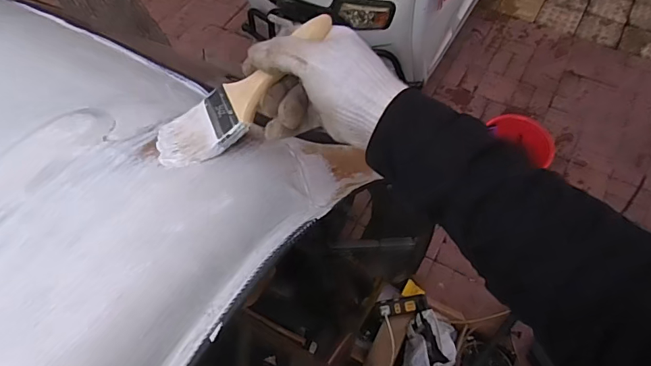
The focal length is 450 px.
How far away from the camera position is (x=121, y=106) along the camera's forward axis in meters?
0.430

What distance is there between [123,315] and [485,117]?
2.240 meters

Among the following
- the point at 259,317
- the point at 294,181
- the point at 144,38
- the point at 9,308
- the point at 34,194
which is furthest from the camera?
the point at 144,38

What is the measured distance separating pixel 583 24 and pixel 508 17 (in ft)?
1.416

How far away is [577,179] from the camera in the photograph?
2.023 m

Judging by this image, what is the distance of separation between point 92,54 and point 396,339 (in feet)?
4.637

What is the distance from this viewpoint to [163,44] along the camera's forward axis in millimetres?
1781

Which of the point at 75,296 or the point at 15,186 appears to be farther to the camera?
the point at 15,186

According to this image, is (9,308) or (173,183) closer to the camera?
(9,308)

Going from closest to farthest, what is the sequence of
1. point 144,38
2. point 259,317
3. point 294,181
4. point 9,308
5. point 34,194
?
point 9,308 < point 34,194 < point 294,181 < point 259,317 < point 144,38

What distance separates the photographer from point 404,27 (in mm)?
1758

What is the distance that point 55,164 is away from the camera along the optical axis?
0.383m

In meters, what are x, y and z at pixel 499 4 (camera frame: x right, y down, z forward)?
(1.027, -1.054, 2.535)

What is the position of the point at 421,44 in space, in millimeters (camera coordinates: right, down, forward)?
(405, -580, 1828)

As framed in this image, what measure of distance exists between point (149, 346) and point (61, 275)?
0.078 meters

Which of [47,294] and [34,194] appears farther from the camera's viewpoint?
[34,194]

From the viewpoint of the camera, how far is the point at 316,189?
46.8 centimetres

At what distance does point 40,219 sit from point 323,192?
24.3 cm

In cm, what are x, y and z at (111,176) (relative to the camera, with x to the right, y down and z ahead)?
(-16.8, -0.5, 37.4)

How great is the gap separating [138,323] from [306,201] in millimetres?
184

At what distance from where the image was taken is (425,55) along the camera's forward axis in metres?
1.946

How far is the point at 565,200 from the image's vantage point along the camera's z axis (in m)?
0.302

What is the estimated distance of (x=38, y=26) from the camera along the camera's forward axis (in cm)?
54.3
